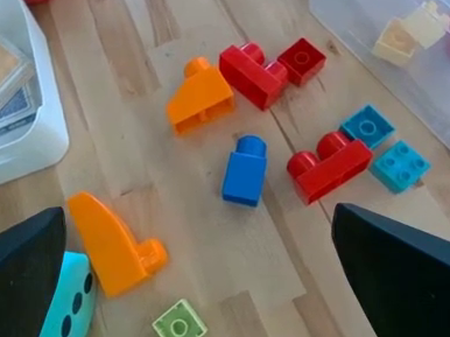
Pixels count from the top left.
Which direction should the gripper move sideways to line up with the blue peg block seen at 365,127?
Right.

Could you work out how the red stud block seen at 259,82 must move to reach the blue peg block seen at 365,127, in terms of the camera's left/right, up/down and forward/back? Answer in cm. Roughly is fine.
Right 9 cm / down 4 cm / back 2 cm.

